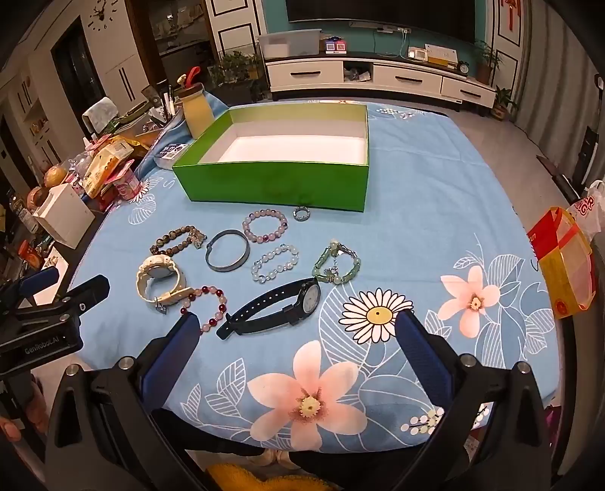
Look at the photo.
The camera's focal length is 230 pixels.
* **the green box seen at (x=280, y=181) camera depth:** 284 millimeters
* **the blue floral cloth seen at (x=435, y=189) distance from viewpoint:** 312 millimeters
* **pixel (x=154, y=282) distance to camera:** 269 millimeters
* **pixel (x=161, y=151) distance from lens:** 437 millimeters
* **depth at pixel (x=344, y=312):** 225 millimeters
